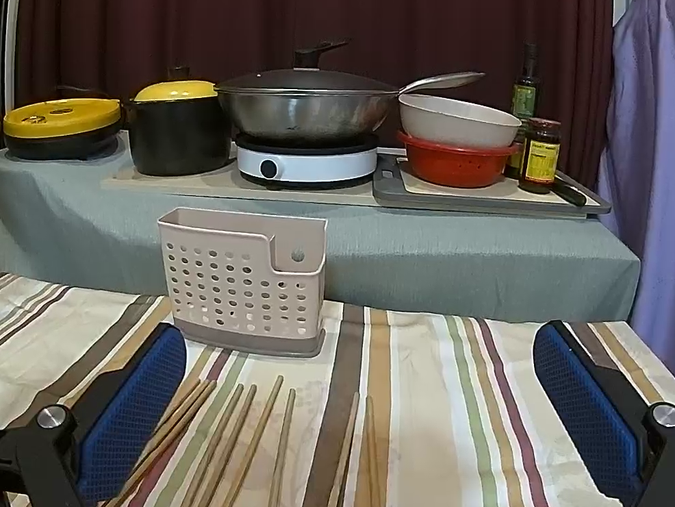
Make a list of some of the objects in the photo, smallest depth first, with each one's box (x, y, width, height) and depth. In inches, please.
1. beige plastic utensil basket: [159, 208, 168, 150], 17.0 in
2. black wok with lid: [216, 40, 267, 105], 23.8 in
3. white bowl: [399, 94, 123, 55], 25.3 in
4. white induction cooker: [235, 134, 142, 54], 25.8 in
5. gray tray: [372, 153, 239, 66], 26.4 in
6. red plastic basin: [398, 132, 117, 56], 27.2 in
7. glass sauce jar: [519, 118, 42, 75], 27.4 in
8. black pot: [124, 80, 107, 96], 27.9 in
9. green glass bottle: [511, 42, 29, 77], 29.1 in

